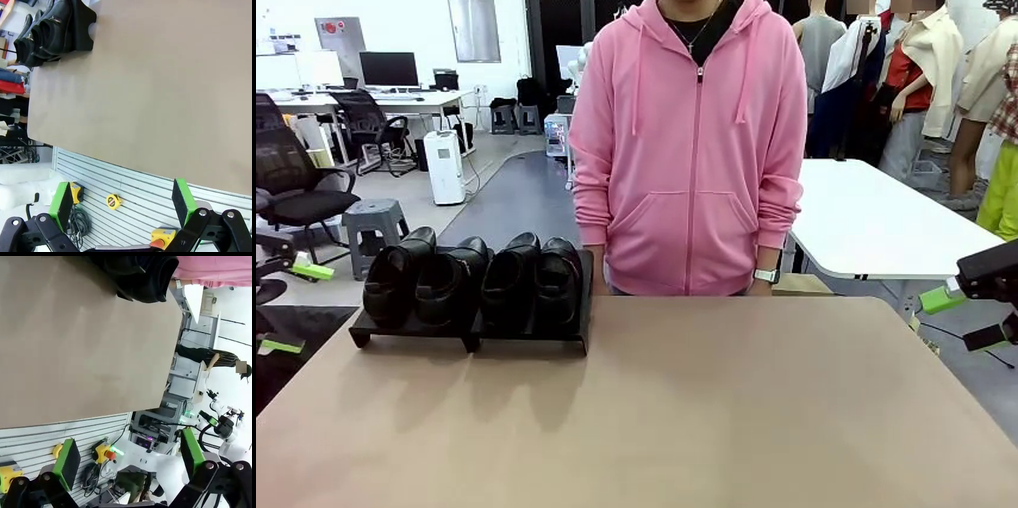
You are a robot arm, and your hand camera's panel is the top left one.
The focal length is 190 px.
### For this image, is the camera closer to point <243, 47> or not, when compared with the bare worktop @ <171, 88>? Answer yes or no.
yes

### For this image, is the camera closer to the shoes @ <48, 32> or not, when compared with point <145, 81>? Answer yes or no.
no

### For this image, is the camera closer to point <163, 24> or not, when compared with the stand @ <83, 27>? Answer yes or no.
yes

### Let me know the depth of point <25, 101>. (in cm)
Its depth is about 183.2 centimeters.

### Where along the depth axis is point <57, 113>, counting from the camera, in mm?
It's 757 millimeters away.

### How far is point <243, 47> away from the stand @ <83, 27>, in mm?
Around 512 millimeters, point to point.

